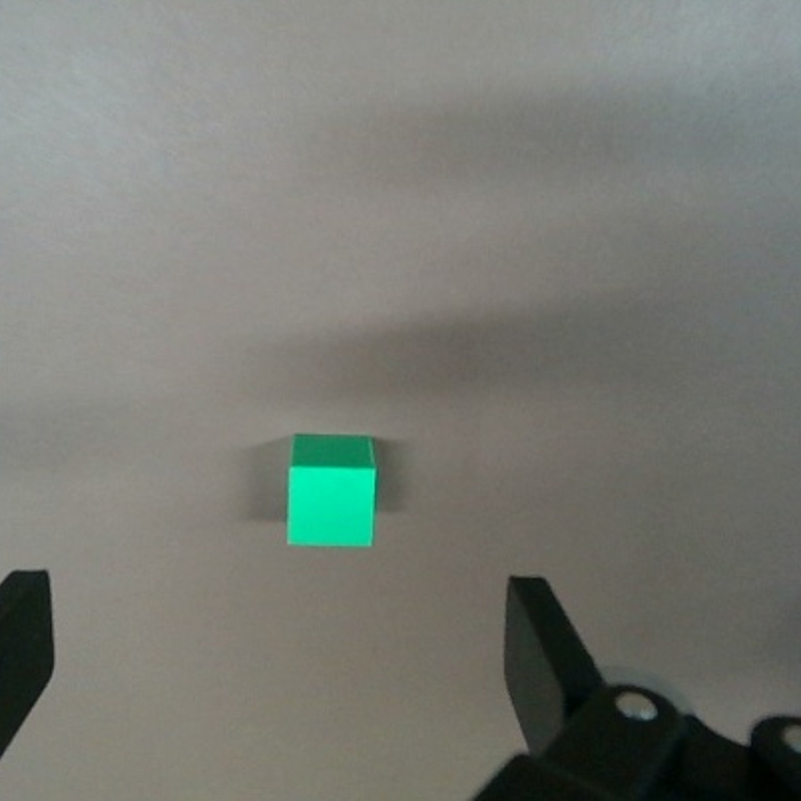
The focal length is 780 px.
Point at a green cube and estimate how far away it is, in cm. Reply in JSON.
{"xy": [333, 467], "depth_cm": 30.8}
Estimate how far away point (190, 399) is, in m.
0.336
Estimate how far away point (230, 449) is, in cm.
34.2
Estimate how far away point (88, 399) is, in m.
0.337
